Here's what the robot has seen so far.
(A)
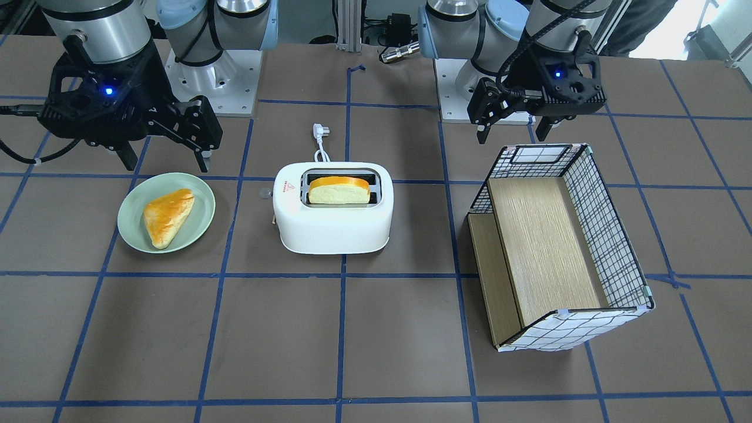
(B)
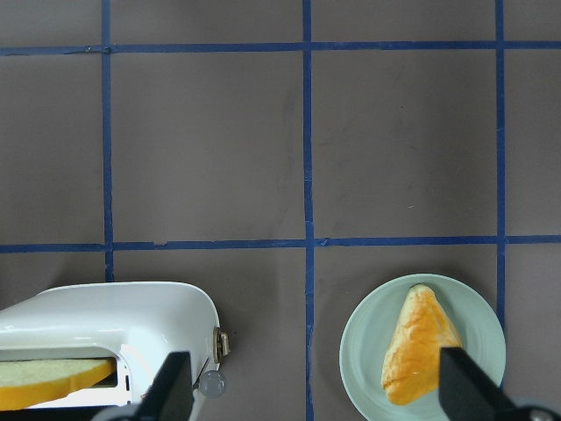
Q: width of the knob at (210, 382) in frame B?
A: approx. 0.9 in
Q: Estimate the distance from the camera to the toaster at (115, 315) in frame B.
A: approx. 14.2 in
